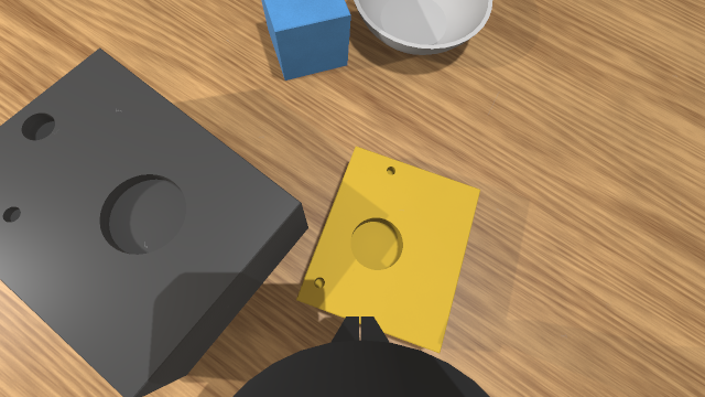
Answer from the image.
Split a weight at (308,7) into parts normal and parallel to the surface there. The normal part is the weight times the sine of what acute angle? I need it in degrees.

90

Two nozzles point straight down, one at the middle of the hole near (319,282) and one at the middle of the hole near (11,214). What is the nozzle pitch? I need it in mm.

139

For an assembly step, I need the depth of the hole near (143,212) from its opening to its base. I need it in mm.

7

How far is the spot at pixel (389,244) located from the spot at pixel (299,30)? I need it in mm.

139

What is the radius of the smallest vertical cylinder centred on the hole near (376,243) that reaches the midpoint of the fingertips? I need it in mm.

44

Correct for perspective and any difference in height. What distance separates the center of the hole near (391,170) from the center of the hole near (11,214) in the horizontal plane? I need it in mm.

181

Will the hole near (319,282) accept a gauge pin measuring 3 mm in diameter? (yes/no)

Yes.

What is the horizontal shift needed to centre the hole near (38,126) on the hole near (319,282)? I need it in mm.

154

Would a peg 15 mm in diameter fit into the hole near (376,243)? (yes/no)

Yes.

